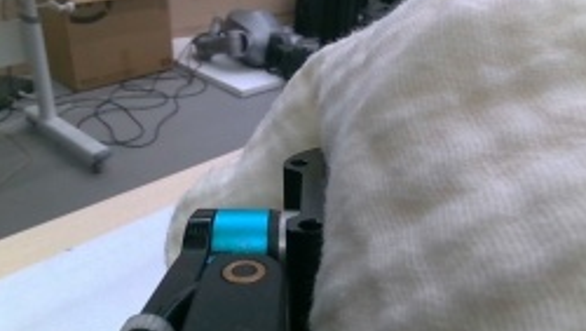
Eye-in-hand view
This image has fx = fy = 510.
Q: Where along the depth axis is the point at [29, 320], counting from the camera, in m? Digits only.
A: 0.346
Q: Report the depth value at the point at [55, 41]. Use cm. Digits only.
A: 224.8
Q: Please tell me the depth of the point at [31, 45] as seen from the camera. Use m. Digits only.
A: 1.743
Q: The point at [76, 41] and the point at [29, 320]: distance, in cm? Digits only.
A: 210.0
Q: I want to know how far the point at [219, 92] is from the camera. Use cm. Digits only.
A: 244.4
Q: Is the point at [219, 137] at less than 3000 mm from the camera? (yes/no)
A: yes
